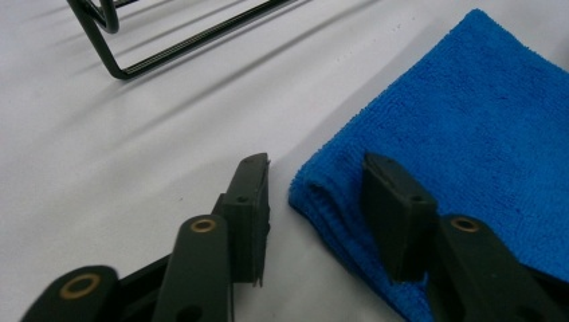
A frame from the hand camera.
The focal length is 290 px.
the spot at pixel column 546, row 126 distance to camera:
13.5 cm
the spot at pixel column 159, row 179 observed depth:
10.8 cm
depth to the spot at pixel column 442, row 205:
9.7 cm
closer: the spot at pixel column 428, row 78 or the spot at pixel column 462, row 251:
the spot at pixel column 462, row 251
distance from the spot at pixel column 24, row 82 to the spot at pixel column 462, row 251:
15.8 cm
